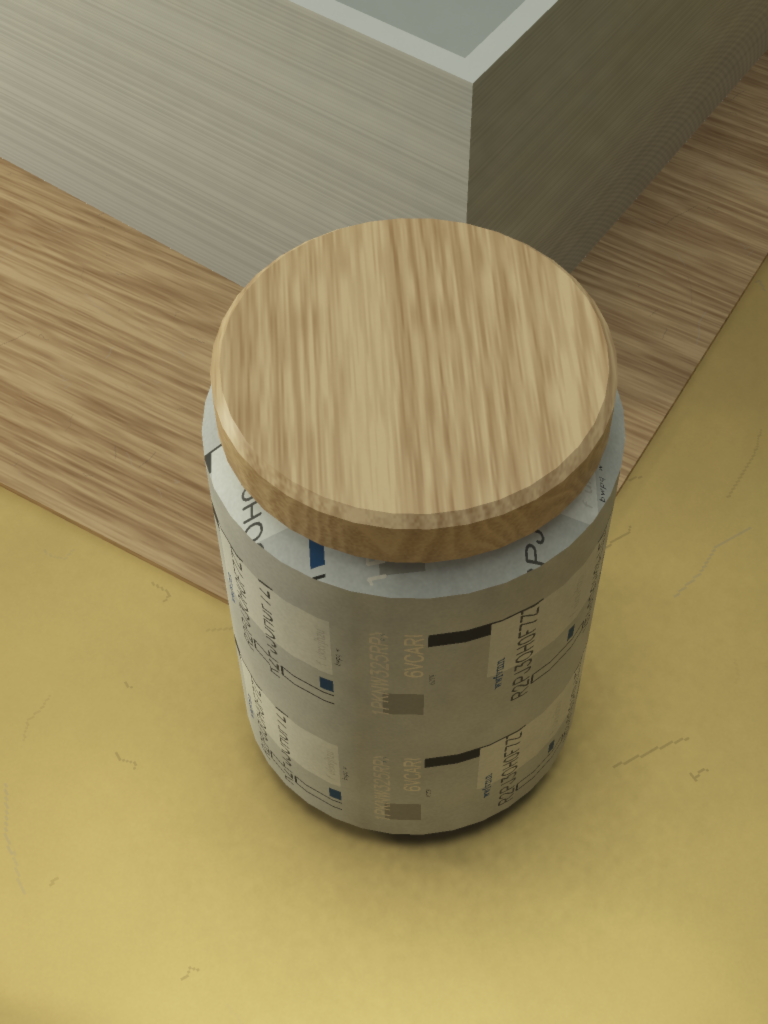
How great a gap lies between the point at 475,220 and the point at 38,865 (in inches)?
7.91

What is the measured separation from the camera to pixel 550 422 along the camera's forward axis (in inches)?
11.62

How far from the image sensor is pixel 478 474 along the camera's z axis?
0.29 m

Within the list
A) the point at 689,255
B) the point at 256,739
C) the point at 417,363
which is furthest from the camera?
the point at 689,255

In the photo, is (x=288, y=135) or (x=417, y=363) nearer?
(x=417, y=363)

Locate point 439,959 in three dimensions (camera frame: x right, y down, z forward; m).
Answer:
(0.013, 0.107, 0.376)

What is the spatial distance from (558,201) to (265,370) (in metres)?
0.19

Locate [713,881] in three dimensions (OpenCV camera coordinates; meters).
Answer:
(0.081, 0.091, 0.387)

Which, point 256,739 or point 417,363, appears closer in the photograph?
point 417,363

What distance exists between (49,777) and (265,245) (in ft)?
0.57

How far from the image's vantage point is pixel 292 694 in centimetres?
34.6

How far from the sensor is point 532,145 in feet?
1.39

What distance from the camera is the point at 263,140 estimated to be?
17.33 inches

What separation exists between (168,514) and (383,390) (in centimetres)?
16.3

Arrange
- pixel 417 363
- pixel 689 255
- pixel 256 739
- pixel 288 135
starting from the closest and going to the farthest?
pixel 417 363, pixel 256 739, pixel 288 135, pixel 689 255

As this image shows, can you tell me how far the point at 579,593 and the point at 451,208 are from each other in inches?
5.14

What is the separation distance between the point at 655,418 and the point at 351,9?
0.502ft

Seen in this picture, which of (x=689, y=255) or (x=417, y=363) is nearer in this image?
(x=417, y=363)

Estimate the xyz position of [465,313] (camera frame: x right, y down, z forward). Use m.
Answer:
(0.016, -0.039, 0.311)

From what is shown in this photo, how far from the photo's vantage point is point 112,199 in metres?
0.51

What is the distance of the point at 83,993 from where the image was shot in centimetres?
37.2

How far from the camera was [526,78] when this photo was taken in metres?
0.40

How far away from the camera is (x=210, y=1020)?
14.48 inches
